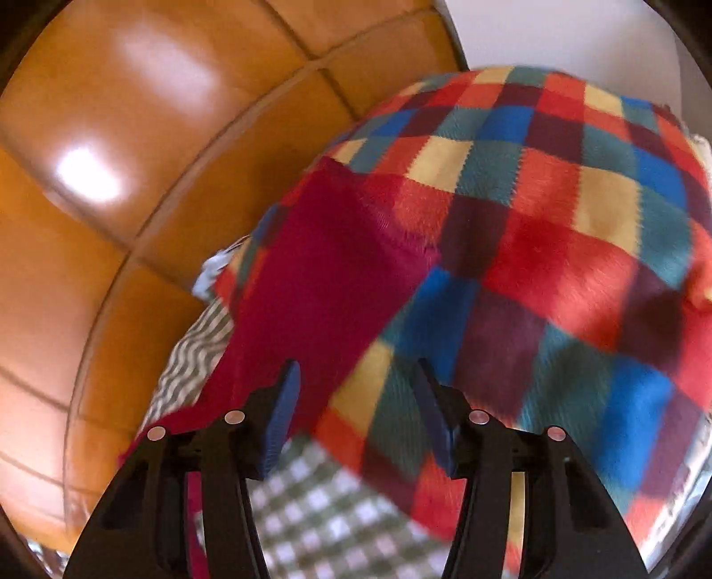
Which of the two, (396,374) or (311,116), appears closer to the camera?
(396,374)

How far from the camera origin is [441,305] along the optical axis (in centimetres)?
13.3

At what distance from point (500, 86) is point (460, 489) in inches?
11.65

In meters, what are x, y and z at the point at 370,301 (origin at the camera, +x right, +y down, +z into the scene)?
(0.008, 0.002, 0.156)

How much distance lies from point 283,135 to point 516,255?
0.384m

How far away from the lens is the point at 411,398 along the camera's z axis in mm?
126

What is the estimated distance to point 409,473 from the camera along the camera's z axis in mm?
115

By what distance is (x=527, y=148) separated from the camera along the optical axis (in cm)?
12.8

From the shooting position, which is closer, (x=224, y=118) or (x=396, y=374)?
(x=396, y=374)

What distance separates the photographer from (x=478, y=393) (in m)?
0.107

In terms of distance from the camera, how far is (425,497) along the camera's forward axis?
105mm

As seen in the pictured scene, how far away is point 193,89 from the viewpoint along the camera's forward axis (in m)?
0.239

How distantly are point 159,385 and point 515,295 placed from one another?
48.8 cm

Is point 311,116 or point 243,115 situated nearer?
point 243,115

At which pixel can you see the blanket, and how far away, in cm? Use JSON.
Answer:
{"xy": [556, 231], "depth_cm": 10.7}

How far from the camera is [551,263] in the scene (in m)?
0.105

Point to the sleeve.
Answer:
(311, 276)

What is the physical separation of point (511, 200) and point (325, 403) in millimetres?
161

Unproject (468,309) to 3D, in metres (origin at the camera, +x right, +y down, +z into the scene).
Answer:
(0.054, 0.006, 0.123)
